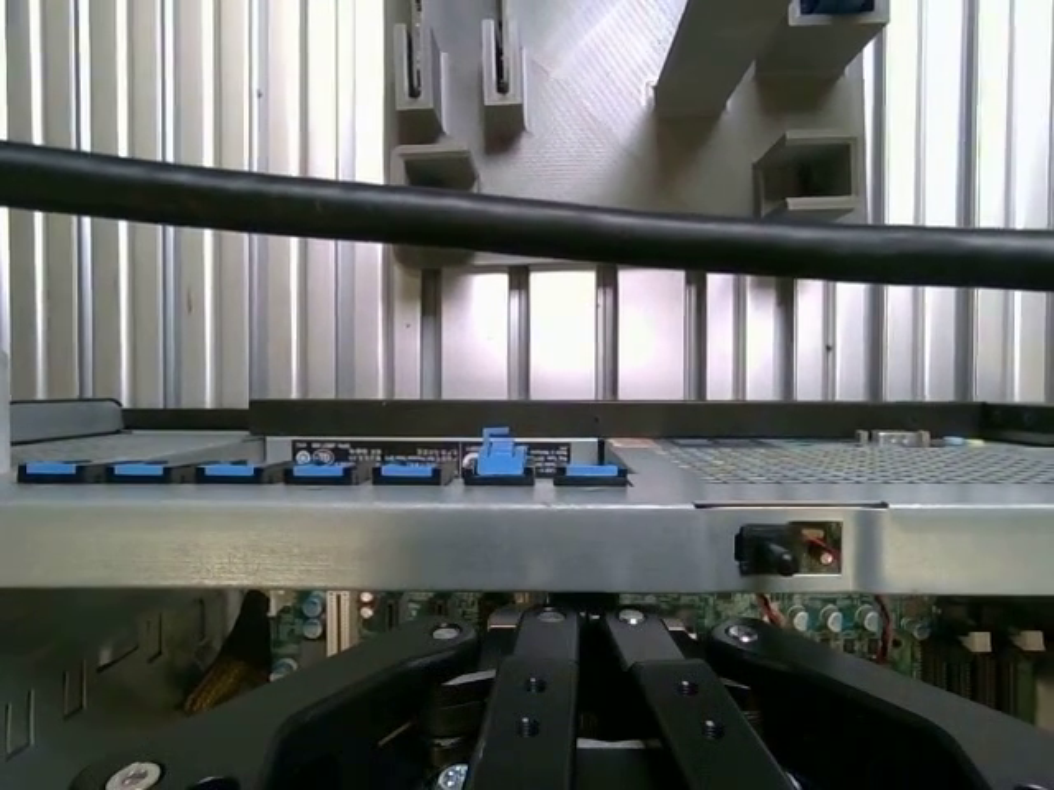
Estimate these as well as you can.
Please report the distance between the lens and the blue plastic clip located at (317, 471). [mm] 144
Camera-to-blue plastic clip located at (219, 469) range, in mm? 144
